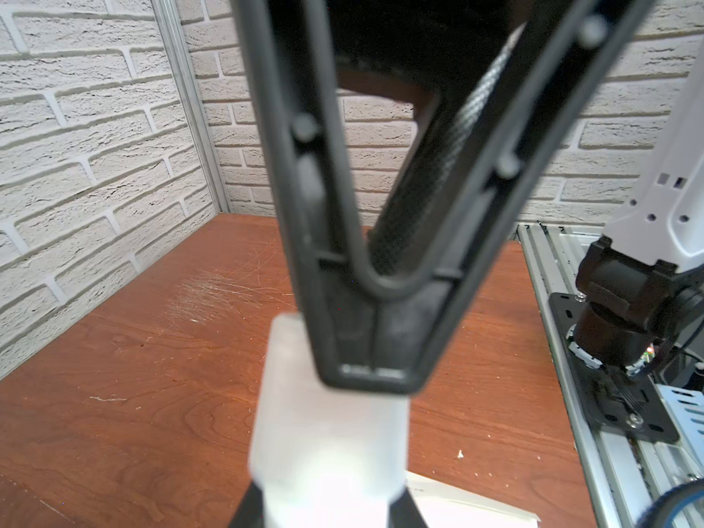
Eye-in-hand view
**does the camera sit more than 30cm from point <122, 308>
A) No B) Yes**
B

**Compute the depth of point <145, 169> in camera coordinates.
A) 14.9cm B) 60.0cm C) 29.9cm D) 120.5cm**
B

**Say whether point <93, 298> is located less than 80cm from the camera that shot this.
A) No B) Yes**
B

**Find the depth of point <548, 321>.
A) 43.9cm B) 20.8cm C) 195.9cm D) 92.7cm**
A

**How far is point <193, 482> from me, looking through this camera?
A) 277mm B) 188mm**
A

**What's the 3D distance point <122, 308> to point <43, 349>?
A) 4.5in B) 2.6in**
A

